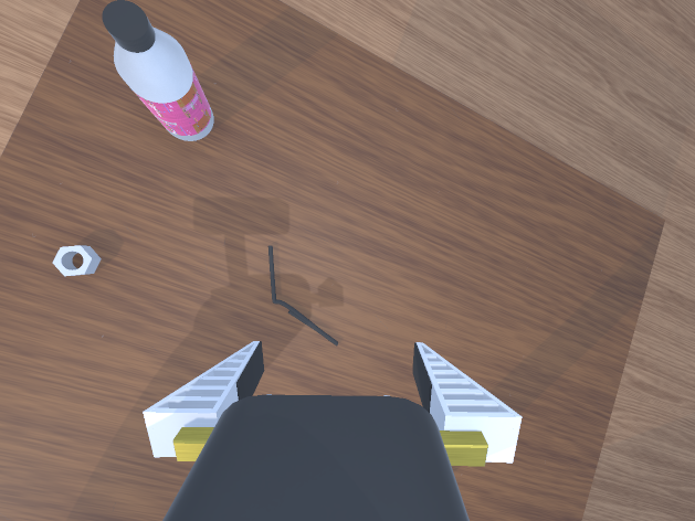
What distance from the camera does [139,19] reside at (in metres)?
0.218

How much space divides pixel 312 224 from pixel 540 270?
381mm

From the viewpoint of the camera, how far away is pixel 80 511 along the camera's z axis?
13.05 inches

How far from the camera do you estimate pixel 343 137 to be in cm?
40.4

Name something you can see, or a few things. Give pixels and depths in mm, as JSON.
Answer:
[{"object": "bottle", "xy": [158, 72], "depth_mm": 248}, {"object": "nut", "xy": [67, 256], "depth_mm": 324}]

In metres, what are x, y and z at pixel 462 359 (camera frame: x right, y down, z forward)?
(0.175, 0.152, 0.442)

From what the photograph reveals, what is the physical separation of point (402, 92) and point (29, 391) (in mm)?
594

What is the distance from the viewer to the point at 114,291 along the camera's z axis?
1.119ft

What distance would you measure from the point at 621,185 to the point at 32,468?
2.054m

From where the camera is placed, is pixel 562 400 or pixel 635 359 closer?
pixel 562 400

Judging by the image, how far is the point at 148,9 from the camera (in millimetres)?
352

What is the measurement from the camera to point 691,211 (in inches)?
58.45

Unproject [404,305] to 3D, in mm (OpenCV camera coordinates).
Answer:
(83, 66, 422)

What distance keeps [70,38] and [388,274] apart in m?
0.475

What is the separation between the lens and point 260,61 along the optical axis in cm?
38.0

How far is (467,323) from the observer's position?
445 millimetres

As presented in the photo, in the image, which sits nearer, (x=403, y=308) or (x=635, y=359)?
(x=403, y=308)

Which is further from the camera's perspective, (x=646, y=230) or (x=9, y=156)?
(x=646, y=230)
